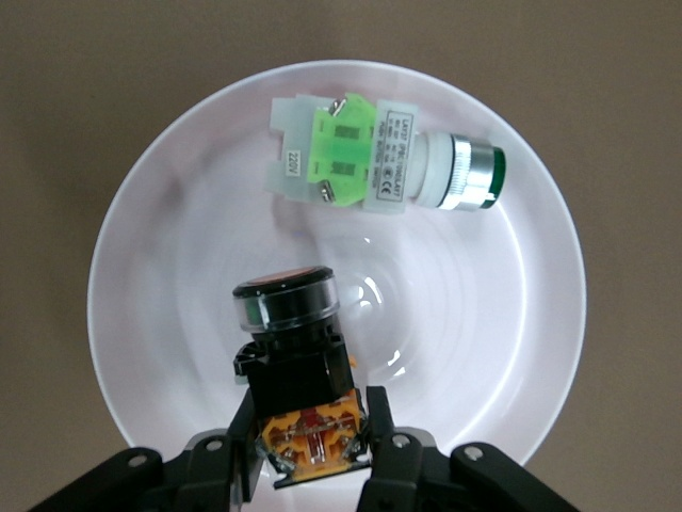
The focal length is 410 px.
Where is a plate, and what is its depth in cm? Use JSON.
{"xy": [463, 314], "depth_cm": 17.1}
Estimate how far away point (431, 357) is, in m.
0.172
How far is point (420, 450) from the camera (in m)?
0.113
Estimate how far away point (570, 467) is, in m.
0.188
